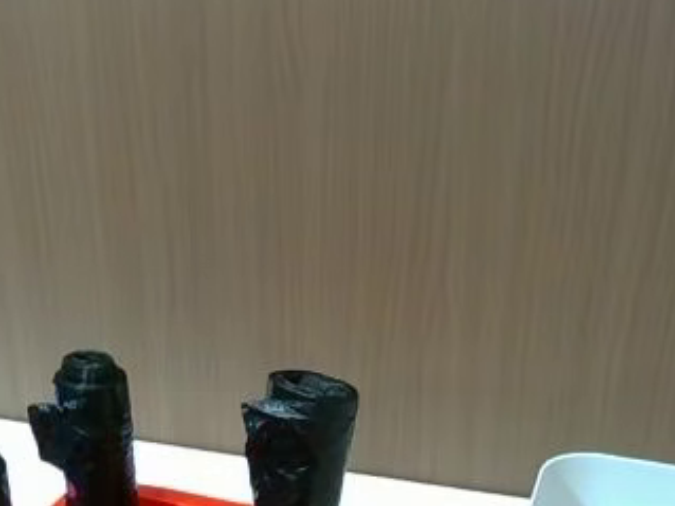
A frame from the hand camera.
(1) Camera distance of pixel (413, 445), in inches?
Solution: Around 24.8 in.
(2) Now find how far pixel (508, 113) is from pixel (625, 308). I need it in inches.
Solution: Roughly 5.9 in in a straight line.
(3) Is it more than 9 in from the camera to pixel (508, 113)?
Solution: Yes
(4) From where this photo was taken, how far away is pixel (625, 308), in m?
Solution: Pixel (625, 308) sits about 0.570 m away.
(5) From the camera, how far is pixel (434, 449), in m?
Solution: Close to 0.628 m.
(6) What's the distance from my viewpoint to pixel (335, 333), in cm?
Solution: About 62.2 cm.
